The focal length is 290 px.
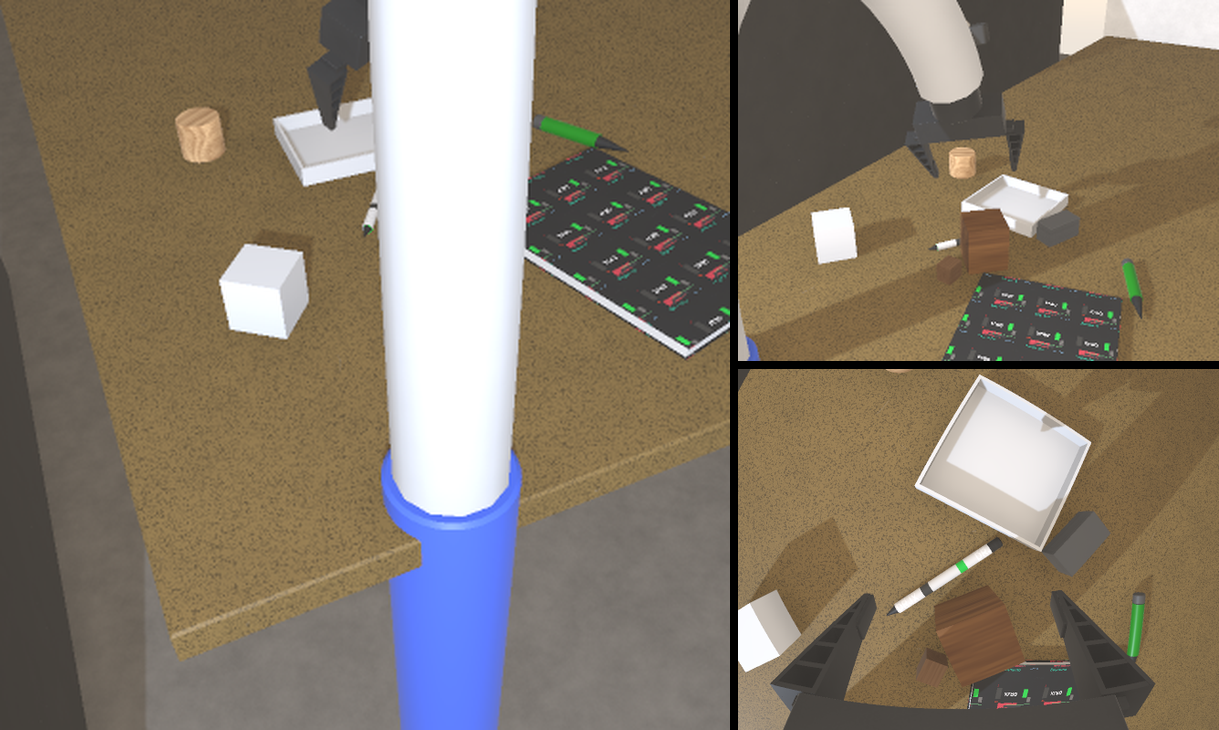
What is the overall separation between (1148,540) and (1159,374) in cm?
21.8

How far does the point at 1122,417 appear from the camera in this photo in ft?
0.90

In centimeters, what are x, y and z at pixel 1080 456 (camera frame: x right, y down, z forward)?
(9.6, -8.7, 25.6)

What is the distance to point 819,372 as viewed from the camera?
221 millimetres

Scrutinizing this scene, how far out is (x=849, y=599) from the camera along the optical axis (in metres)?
0.25

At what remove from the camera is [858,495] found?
242 millimetres

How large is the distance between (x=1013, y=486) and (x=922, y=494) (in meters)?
0.08

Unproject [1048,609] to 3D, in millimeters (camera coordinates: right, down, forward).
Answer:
(69, 60, 282)

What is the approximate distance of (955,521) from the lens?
259mm

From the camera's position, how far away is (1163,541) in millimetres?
299

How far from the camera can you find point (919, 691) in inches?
10.61

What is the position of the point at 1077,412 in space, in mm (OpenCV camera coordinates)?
(102, -140, 267)

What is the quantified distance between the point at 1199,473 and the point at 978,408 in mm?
298

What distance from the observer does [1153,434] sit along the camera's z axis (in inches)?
11.19

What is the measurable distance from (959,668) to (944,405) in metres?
0.22

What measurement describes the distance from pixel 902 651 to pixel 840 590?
81mm

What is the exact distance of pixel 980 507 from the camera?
0.846 feet

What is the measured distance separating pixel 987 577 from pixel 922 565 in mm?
60
